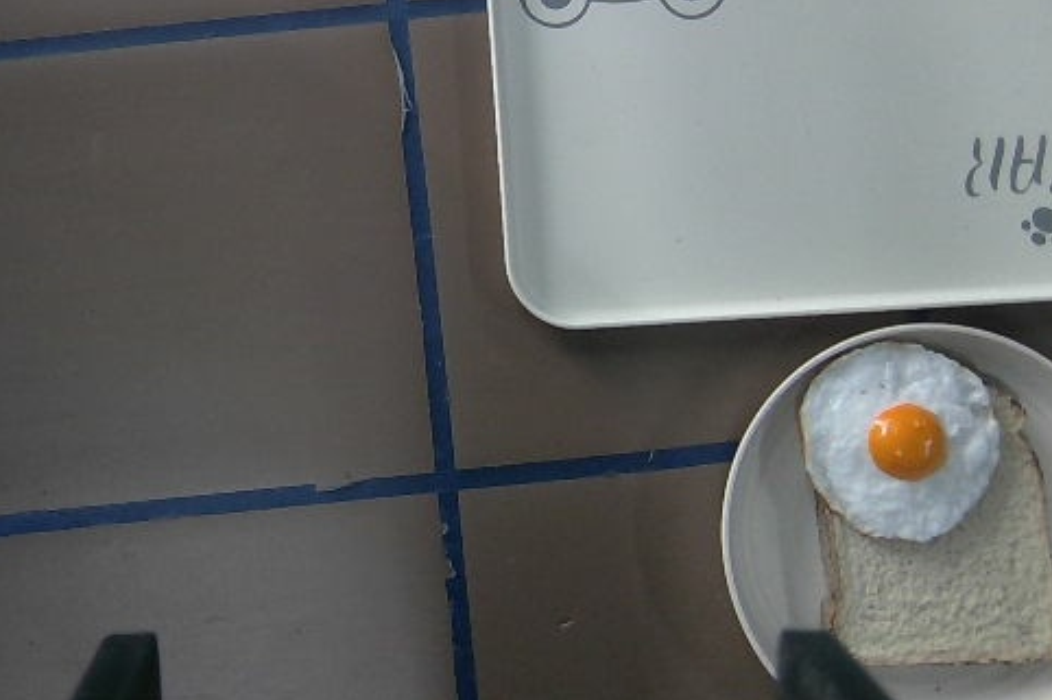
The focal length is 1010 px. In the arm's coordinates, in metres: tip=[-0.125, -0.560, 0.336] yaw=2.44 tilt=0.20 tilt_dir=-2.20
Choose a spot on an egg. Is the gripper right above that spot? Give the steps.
Egg: at (902, 435)
Spot straight below the gripper: (419, 475)
Offset right in the picture: about 0.219 m
Offset up in the picture: about 0.018 m
Picture right, in the arm's axes = (cos(yaw), sin(yaw)) = (cos(2.44), sin(2.44)) = (-0.764, 0.645)
Picture up, in the arm's axes = (-sin(yaw), cos(yaw)) = (-0.645, -0.764)
Move = offset right * picture right + offset up * picture up = 0.219 * (-0.764, 0.645) + 0.018 * (-0.645, -0.764) = (-0.179, 0.128) m
New position = tip + move = (-0.125, -0.560) + (-0.179, 0.128) = (-0.304, -0.432) m
Length of the move = sqrt((-0.179)^2 + 0.128^2) = 0.220 m
Lined up (within 0.02 m)? 0.220 >= 0.02, so no
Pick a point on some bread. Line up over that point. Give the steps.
Bread: at (970, 596)
Spot straight below the gripper: (419, 475)
Offset right in the picture: about 0.255 m
Offset up in the picture: about -0.058 m
Picture right, in the arm's axes = (cos(yaw), sin(yaw)) = (cos(2.44), sin(2.44)) = (-0.764, 0.645)
Picture up, in the arm's axes = (-sin(yaw), cos(yaw)) = (-0.645, -0.764)
Move = offset right * picture right + offset up * picture up = 0.255 * (-0.764, 0.645) + (-0.058) * (-0.645, -0.764) = (-0.157, 0.209) m
New position = tip + move = (-0.125, -0.560) + (-0.157, 0.209) = (-0.282, -0.351) m
Length of the move = sqrt((-0.157)^2 + 0.209^2) = 0.261 m
Lined up to begin with (within 0.02 m)? 0.261 >= 0.02, so no
